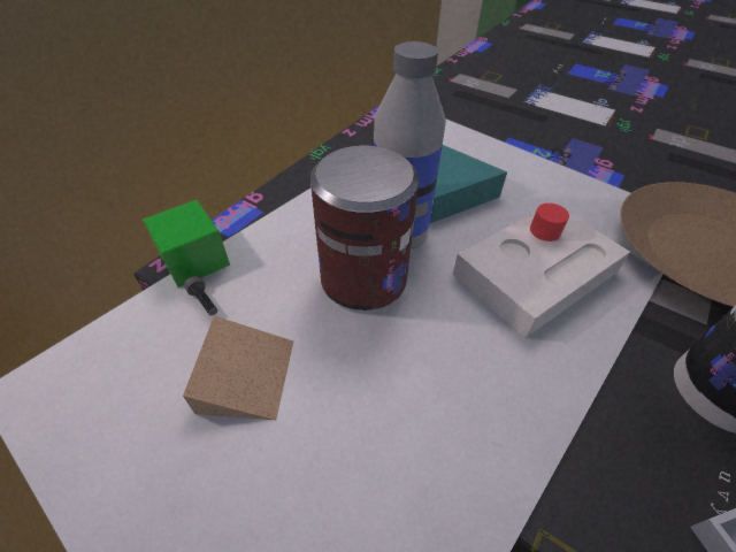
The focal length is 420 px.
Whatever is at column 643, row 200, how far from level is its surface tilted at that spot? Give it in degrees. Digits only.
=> 28
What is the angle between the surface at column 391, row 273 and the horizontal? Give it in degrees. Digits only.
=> 90
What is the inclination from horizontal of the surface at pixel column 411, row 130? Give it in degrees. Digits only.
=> 66
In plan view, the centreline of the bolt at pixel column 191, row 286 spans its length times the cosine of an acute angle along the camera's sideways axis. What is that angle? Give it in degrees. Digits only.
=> 51
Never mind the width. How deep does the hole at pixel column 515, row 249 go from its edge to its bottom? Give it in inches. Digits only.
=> 0.2
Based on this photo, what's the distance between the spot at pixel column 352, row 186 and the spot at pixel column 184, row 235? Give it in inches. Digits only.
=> 6.1
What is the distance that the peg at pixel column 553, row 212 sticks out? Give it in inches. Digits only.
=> 0.8
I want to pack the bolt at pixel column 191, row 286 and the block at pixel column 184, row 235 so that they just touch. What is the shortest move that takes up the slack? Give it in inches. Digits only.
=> 0.3
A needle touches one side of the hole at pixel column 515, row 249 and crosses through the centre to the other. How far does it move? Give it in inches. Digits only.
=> 1.0
